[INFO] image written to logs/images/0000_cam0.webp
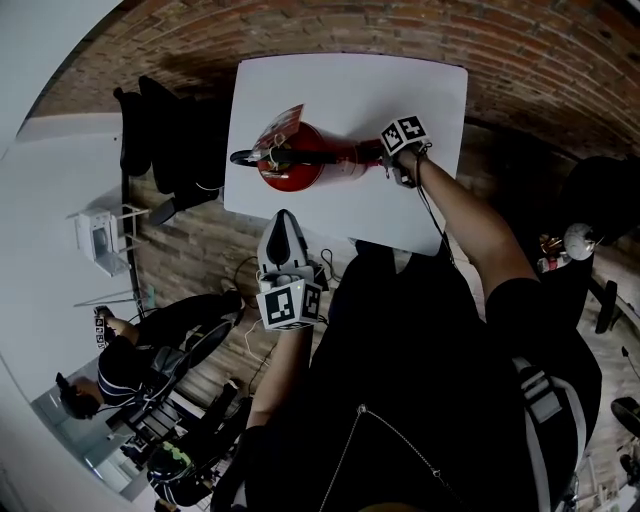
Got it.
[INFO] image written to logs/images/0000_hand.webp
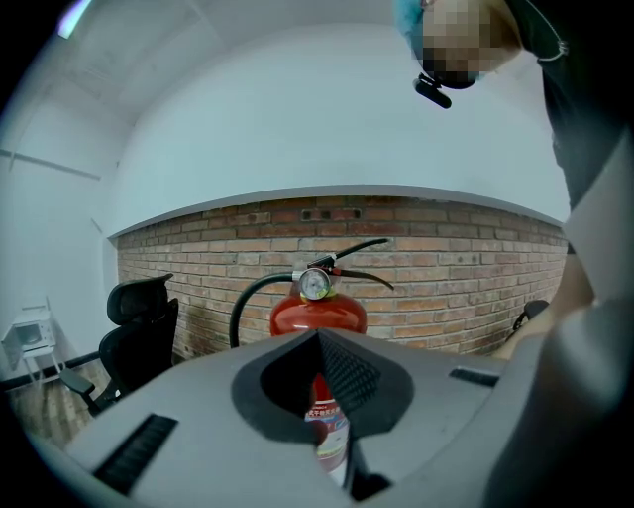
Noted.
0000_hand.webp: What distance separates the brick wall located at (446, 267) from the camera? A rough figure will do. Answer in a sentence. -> Looking through the camera, the brick wall located at (446, 267) is about 495 mm away.
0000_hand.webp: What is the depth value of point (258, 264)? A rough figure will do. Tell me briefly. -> In camera coordinates, point (258, 264) has a depth of 610 mm.
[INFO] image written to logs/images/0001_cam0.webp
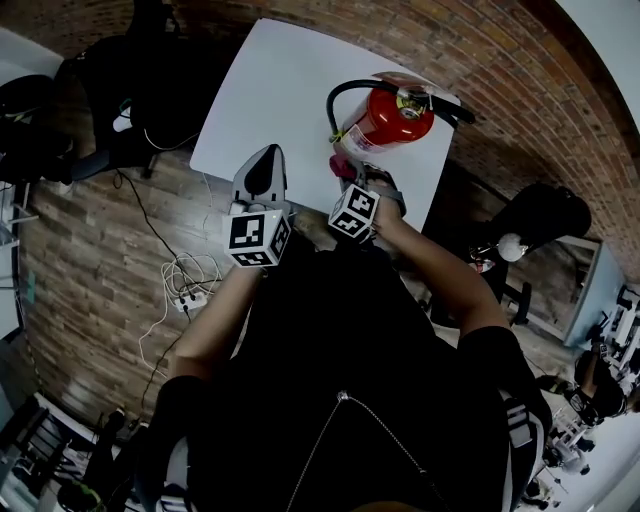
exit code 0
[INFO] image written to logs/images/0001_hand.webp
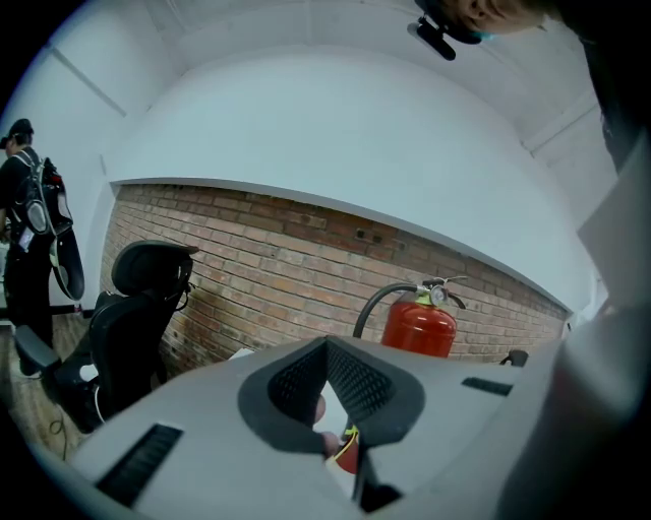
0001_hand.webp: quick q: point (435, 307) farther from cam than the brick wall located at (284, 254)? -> no
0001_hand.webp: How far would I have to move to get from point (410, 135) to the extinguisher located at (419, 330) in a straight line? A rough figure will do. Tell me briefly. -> Straight-line distance, point (410, 135) to the extinguisher located at (419, 330): 761 mm.
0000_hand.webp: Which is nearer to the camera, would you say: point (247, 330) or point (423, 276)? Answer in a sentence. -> Looking at point (247, 330) and point (423, 276), the camera sits closer to point (423, 276).
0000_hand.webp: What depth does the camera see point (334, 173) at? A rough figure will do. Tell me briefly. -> Looking through the camera, point (334, 173) is about 415 mm away.
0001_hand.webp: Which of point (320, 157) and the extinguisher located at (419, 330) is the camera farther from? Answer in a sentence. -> For point (320, 157) versus the extinguisher located at (419, 330), the deeper object is point (320, 157).
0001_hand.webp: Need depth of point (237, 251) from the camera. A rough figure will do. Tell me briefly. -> The scene depth at point (237, 251) is 639 mm.
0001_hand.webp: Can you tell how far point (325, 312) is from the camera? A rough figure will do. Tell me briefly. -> The range from the camera to point (325, 312) is 613 mm.
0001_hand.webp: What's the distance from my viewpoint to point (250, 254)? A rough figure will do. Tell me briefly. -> Along the camera's viewing axis, point (250, 254) is 638 mm out.
